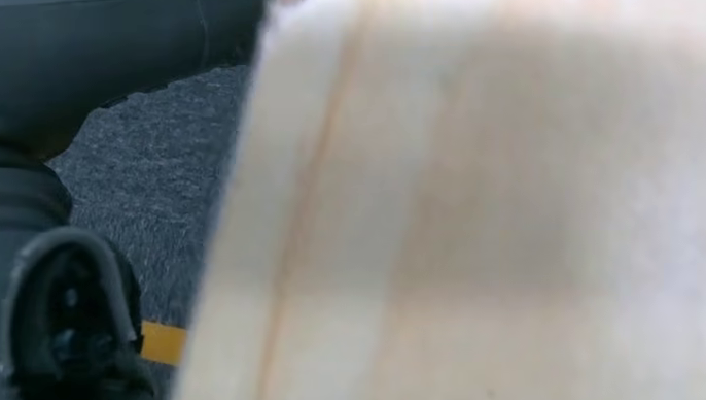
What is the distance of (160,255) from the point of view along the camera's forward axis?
791 mm

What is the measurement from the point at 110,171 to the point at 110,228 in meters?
0.105

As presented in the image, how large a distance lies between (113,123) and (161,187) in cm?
15.6

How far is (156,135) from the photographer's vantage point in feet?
2.710

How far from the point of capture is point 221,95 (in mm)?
846

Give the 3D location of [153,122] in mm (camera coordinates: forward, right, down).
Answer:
(830, -376, -146)

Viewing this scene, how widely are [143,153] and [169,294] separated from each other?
0.266 meters

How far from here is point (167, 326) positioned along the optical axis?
0.771 metres

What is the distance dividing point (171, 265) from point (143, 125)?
0.270 m

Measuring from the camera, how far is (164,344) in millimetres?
768

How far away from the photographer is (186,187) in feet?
2.667

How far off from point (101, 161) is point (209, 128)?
0.208 metres

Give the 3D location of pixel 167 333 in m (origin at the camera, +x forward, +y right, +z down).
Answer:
(0.771, -0.329, 0.236)

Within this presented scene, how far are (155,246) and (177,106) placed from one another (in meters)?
0.266

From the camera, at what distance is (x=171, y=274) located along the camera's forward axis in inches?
30.93

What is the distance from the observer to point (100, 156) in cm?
81.4

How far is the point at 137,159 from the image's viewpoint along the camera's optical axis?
81.7 centimetres

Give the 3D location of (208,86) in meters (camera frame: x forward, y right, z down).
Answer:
(0.848, -0.277, -0.218)
